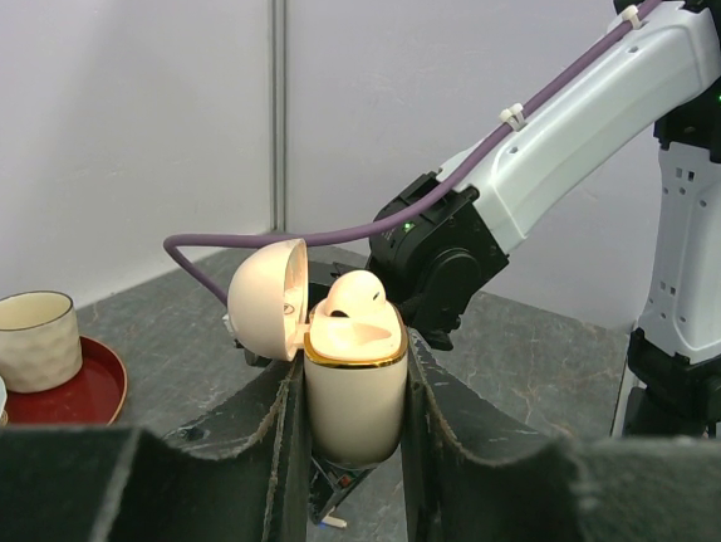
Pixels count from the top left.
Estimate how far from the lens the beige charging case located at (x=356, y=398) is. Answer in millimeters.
95
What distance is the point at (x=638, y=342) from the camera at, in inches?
18.7
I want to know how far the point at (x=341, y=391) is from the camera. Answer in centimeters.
9.5
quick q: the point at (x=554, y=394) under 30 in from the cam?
Yep
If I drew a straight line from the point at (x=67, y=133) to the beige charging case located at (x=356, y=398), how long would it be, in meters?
0.734
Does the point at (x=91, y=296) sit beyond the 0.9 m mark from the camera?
Nope
